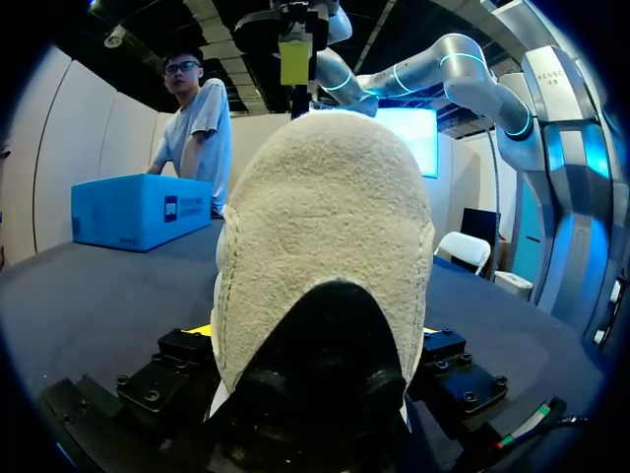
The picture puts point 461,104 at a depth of thirty centimetres.
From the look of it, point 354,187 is six centimetres from the camera.
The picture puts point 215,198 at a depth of eighty-seven centimetres.
